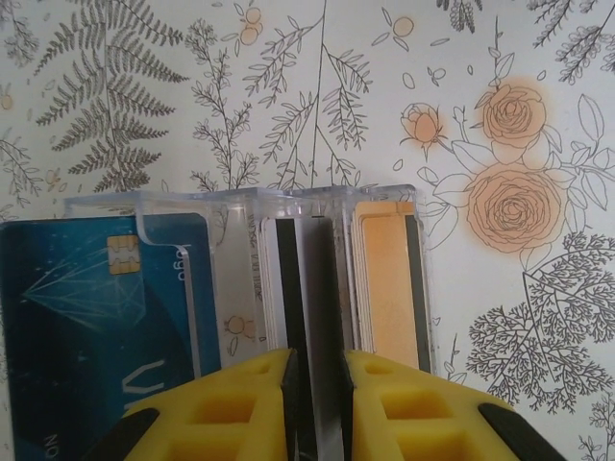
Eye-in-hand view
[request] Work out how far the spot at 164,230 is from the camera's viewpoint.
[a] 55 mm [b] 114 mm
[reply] [b] 114 mm
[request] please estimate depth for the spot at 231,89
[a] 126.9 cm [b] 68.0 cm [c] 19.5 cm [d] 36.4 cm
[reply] [c] 19.5 cm
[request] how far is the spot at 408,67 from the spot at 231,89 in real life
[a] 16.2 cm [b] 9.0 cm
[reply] [b] 9.0 cm
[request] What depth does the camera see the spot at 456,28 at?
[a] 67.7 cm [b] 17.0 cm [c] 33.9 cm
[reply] [b] 17.0 cm
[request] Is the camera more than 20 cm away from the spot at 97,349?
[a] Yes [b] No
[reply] [b] No
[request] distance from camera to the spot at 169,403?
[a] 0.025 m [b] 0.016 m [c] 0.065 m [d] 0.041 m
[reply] [c] 0.065 m
